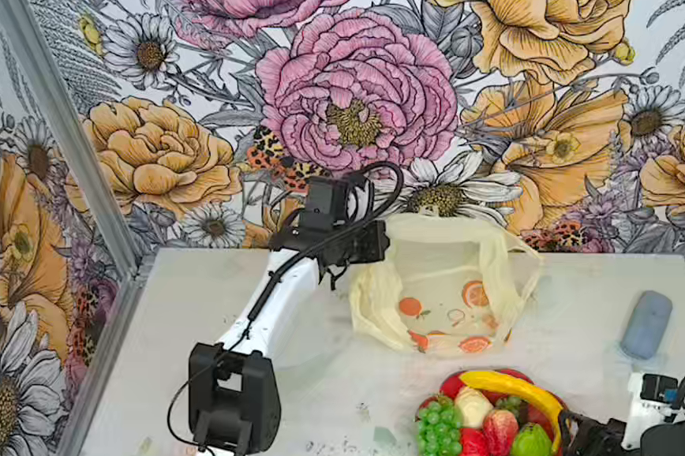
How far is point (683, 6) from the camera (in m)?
0.898
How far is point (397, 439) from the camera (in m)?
0.976
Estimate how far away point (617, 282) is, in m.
1.226
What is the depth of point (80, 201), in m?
1.094
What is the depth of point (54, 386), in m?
1.005
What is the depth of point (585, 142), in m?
1.073
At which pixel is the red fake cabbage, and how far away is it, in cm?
(474, 451), 89.4 cm
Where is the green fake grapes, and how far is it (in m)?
(439, 424), 0.889 m
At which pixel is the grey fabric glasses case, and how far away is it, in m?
(644, 332), 1.111 m
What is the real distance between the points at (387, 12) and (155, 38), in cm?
36.1
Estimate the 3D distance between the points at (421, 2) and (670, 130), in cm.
49.9
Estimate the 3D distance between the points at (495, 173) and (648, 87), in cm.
28.7
